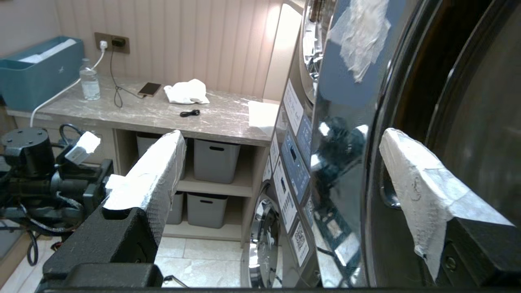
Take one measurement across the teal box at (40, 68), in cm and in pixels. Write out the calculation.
Physical size ≈ 25.1 cm
Edge pixels: (32, 46), (52, 96)
Size in the image = sqrt((52 - 32)^2 + (96 - 46)^2) = 54 px
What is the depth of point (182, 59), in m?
1.500
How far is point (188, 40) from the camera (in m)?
1.447
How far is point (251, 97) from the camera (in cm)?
162.1
